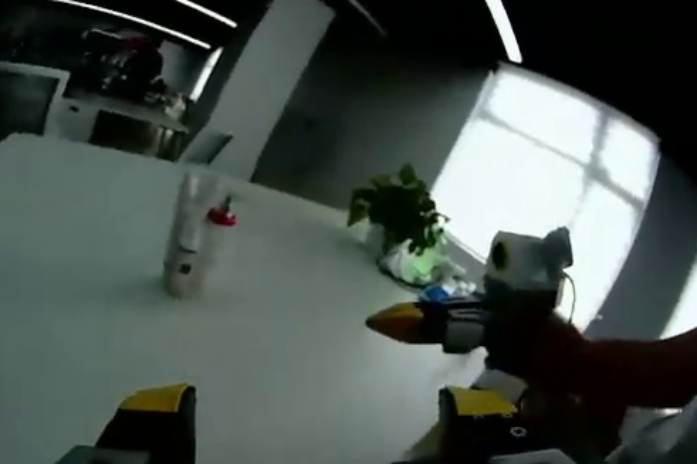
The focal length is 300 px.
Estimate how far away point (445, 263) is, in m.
1.23
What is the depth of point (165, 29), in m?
3.66
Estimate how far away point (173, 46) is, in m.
4.01
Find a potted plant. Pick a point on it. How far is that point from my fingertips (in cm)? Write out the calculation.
Where the fingertips would meet: pixel (316, 372), depth ≈ 12.4 cm
Potted plant: pixel (396, 203), depth ≈ 110.6 cm
Ahead = object depth − fingertip depth = 110.6 − 12.4 = 98.2 cm
Right of the fingertips ≈ 28.4 cm
Down from the fingertips ≈ -25.0 cm
Total distance = √(ahead² + right² + down²) = √(98.2² + 28.4² + (-25.0)²) = 105.2 cm
